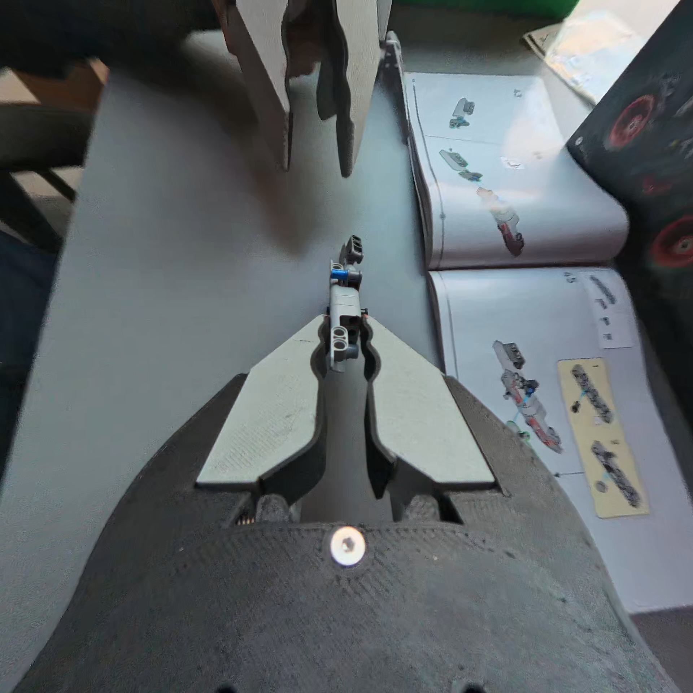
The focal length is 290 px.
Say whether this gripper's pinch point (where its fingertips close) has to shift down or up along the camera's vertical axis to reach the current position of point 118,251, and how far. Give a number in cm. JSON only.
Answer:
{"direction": "up", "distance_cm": 4.8}

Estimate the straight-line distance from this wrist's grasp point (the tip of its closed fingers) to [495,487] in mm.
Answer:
105

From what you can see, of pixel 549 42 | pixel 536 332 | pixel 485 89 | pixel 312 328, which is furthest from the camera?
pixel 549 42

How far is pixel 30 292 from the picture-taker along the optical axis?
0.782ft

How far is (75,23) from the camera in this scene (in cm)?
21.8

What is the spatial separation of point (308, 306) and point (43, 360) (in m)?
0.15

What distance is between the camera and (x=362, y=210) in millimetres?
208

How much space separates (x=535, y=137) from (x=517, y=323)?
0.17 metres

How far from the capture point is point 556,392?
0.17 metres

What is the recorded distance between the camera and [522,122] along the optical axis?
23.7 cm

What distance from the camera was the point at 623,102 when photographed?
0.613 ft

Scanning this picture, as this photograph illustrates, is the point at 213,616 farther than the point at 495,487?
No

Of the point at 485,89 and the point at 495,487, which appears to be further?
the point at 485,89

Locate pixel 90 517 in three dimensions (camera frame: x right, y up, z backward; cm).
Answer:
(-12.6, -8.4, -14.3)

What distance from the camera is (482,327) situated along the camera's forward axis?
179 mm

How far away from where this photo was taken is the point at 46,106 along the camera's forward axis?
1.029 feet

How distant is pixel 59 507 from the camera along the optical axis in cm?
14.4

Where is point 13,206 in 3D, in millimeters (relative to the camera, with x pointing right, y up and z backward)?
(-421, 176, -367)

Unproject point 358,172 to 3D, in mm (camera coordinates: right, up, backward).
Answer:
(9, 130, -218)

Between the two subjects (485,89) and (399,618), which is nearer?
(399,618)

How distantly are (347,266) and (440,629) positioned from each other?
0.486 ft

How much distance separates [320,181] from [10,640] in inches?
11.59

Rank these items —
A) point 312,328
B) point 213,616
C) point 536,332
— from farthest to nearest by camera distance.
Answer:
1. point 536,332
2. point 312,328
3. point 213,616

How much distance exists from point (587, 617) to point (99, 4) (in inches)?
15.53

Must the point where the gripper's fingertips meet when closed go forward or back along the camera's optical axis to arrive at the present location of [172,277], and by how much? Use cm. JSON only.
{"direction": "forward", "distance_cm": 3.2}

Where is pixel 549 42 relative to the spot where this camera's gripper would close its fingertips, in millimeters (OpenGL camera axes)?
(191, 273, -121)

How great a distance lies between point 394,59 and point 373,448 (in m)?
0.31
